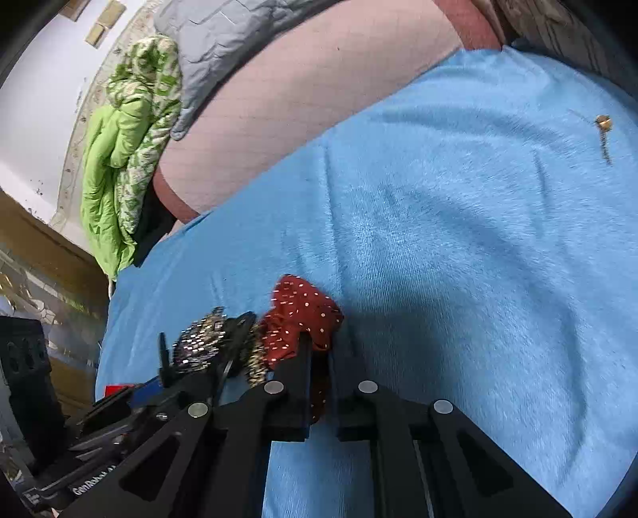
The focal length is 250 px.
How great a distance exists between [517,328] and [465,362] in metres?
0.034

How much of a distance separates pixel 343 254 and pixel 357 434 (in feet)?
0.461

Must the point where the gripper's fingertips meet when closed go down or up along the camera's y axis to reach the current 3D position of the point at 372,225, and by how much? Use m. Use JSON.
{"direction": "up", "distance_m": 0.074}

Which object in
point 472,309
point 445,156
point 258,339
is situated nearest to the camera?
point 472,309

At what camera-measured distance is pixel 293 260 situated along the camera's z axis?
8.67 inches

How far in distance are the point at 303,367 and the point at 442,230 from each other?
122 mm

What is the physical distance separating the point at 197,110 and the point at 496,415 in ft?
1.796

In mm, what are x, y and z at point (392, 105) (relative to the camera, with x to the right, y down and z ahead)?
(100, -218, 250)

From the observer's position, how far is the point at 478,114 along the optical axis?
0.154m

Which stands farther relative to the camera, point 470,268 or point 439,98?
point 439,98

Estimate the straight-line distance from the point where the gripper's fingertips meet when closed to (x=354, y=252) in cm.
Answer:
8.0

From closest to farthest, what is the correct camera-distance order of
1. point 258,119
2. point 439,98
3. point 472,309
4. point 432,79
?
point 472,309 → point 439,98 → point 432,79 → point 258,119

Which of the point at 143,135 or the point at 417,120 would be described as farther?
the point at 143,135

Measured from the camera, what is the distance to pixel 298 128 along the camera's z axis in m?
0.348

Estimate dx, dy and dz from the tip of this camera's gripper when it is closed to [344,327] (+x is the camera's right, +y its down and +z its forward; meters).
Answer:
(0.019, -0.001, 0.030)

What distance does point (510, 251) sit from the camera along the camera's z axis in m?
0.107

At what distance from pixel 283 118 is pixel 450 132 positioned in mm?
269

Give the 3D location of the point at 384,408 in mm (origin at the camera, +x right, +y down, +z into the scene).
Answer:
(22, 41, 65)

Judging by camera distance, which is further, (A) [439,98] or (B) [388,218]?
(A) [439,98]

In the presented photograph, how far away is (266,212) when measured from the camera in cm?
29.6

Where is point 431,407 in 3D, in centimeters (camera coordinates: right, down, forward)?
(3.8, 4.3, 6.4)

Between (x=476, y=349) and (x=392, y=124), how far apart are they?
0.792 feet

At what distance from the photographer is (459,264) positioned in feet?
0.418

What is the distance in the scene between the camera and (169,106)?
12.73 inches

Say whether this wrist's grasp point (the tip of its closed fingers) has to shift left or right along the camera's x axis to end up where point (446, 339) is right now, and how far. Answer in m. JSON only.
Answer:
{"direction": "right", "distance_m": 0.071}

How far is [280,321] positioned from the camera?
132 mm

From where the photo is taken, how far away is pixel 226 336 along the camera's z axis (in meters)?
0.138
